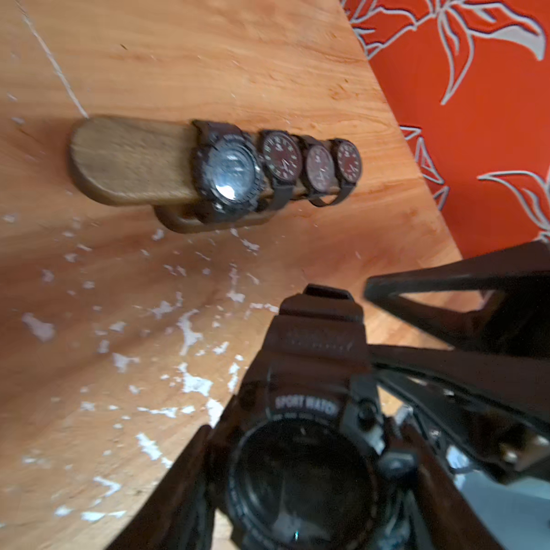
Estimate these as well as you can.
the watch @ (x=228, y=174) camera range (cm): 21.6
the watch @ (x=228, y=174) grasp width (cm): 4.9
